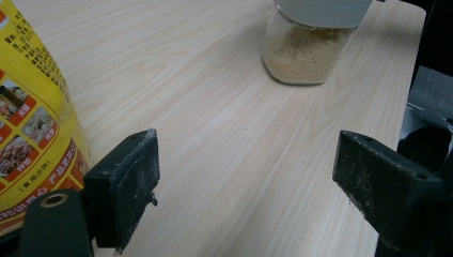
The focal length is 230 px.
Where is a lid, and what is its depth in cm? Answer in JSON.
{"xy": [326, 13], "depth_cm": 18.2}
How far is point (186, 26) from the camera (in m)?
0.308
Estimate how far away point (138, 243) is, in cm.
14.1
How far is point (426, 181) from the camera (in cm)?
6.0
